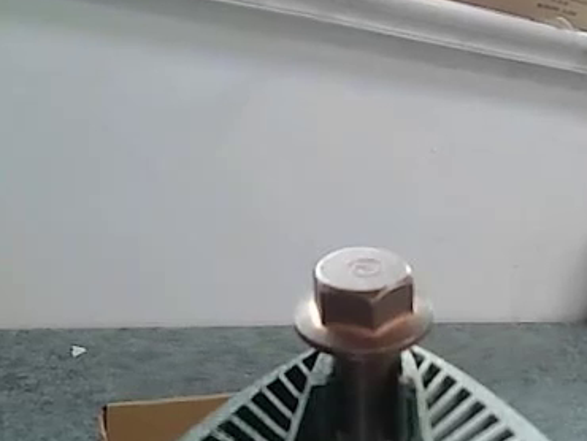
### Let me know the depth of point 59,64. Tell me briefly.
0.456 m.

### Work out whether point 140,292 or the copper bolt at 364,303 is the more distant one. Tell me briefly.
Point 140,292.

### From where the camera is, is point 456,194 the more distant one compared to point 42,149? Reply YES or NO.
YES

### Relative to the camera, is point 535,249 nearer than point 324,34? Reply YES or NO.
NO

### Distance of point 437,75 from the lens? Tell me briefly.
The depth is 0.538 m.

